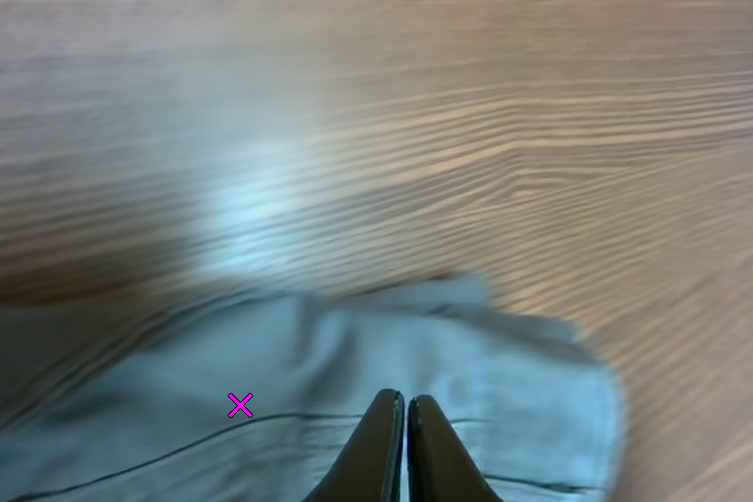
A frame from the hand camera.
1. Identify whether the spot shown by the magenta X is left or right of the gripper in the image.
Easy: left.
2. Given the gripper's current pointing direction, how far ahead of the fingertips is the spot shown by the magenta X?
0.047 m.
